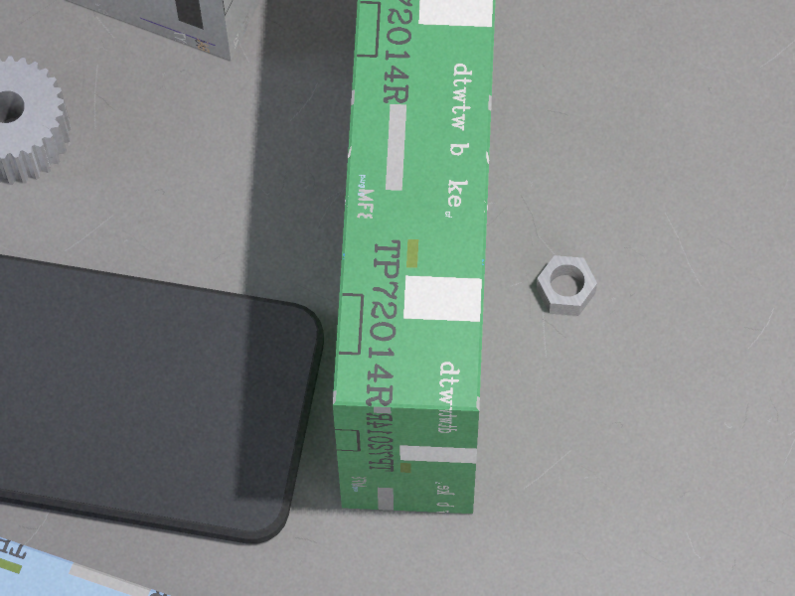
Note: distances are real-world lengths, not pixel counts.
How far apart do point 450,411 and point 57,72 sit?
0.214 m

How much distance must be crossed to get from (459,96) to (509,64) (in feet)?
0.361

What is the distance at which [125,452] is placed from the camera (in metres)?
0.805

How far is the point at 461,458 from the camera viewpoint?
2.485 feet

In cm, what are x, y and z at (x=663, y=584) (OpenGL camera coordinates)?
(7.9, -8.5, -79.6)

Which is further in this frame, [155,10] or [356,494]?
[155,10]

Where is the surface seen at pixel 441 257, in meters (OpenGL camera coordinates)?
(0.012, 0.011, -0.737)

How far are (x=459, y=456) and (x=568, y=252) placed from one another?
0.107 metres

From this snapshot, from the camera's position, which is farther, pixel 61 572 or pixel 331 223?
pixel 331 223

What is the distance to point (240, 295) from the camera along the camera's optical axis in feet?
2.706

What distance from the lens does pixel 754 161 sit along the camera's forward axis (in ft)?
2.785

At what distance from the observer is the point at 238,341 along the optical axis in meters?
0.818

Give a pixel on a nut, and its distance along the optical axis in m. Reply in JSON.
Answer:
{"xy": [570, 269], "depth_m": 0.830}

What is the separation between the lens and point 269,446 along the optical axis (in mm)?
805

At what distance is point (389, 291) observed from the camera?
733 millimetres

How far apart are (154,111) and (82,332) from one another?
82 mm

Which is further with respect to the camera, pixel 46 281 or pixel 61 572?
pixel 46 281

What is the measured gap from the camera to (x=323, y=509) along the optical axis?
2.644ft
